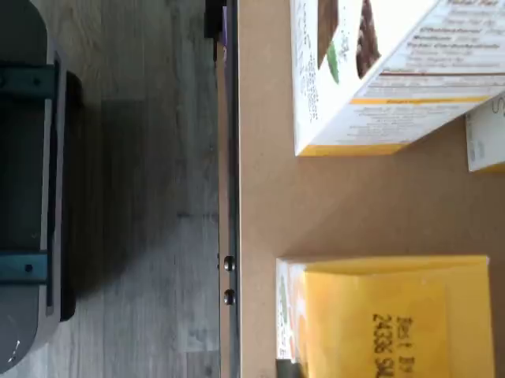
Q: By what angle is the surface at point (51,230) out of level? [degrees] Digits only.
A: 88
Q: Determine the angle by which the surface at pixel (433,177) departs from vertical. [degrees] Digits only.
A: 90
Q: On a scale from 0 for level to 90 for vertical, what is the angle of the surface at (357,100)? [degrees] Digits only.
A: 89
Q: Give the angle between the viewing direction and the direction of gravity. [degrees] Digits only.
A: 9
